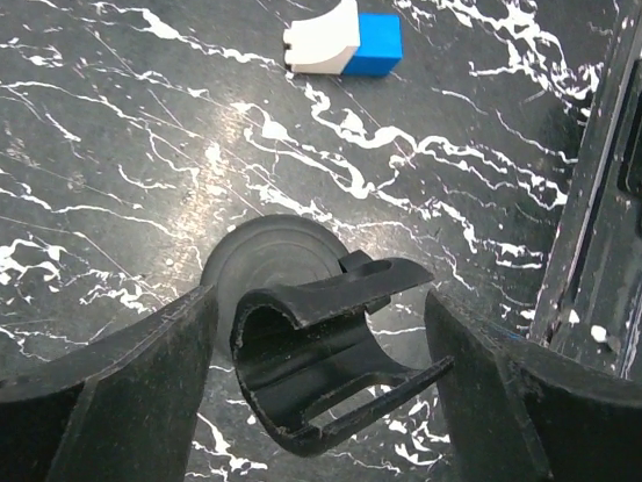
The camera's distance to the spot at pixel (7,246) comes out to 0.30 metres.
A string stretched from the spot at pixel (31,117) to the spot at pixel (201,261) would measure 0.15 metres.
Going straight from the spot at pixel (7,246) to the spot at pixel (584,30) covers 0.50 metres.
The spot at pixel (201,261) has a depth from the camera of 0.32 metres.
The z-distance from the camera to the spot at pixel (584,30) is 0.41 metres.
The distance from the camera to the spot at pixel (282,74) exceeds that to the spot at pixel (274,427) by 0.24 metres.
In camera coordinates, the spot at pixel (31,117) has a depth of 0.31 metres.
